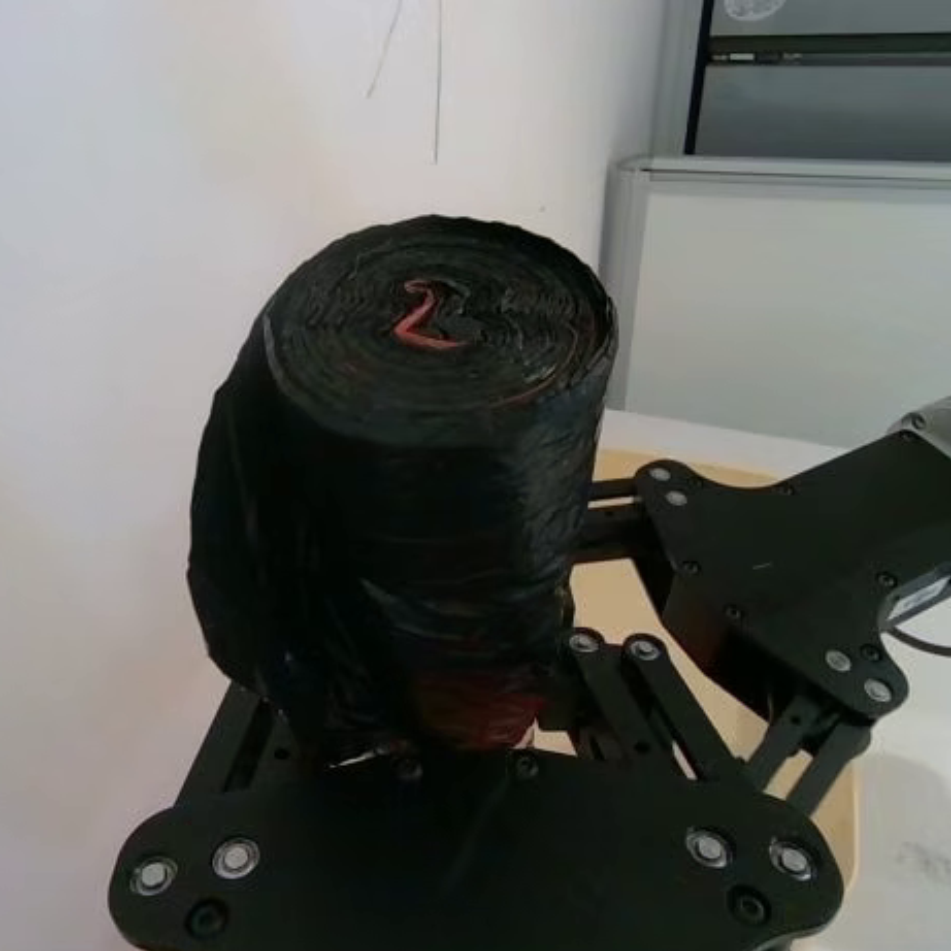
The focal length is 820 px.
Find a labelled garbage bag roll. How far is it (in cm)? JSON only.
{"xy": [397, 452], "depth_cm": 8.6}
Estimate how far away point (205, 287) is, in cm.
33.9
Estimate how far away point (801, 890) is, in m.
0.098
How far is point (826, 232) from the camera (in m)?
1.196
